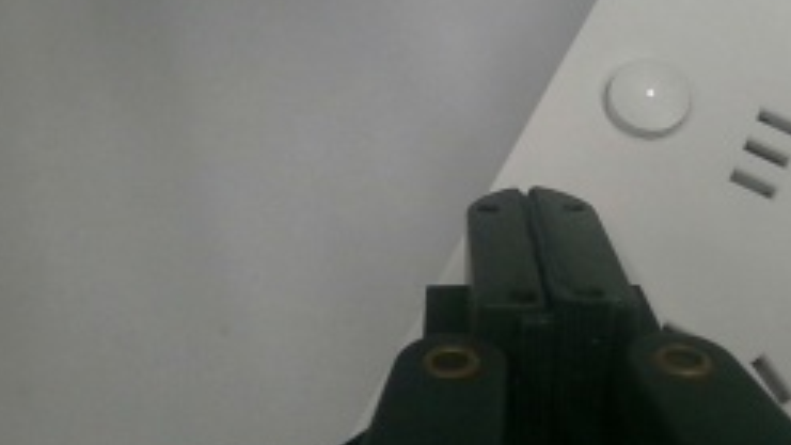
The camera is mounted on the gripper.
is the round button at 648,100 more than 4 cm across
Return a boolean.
False

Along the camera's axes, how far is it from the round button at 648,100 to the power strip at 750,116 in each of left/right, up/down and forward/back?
Right by 1.8 cm, down by 0.3 cm, back by 0.0 cm

